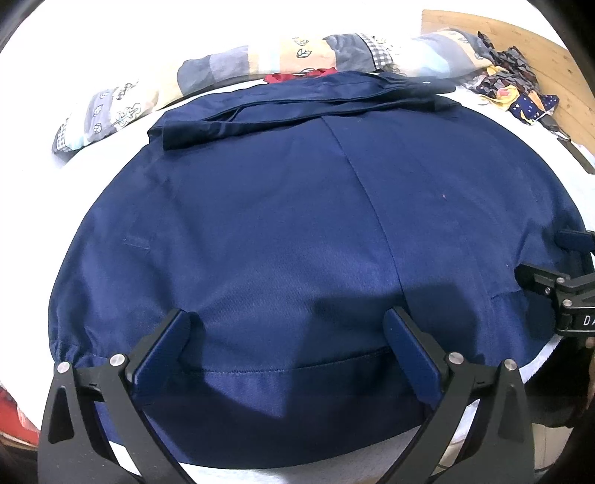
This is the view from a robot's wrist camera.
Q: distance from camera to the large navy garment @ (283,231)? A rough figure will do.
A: Somewhere near 13 centimeters.
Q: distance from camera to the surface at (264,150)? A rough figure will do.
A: Somewhere near 19 centimeters.
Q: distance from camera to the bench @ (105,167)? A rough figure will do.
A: Somewhere near 30 centimeters.
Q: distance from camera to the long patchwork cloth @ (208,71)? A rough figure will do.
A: Somewhere near 48 centimeters.
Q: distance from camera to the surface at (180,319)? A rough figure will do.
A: Somewhere near 9 centimeters.
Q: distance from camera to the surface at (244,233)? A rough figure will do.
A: Somewhere near 13 centimeters.
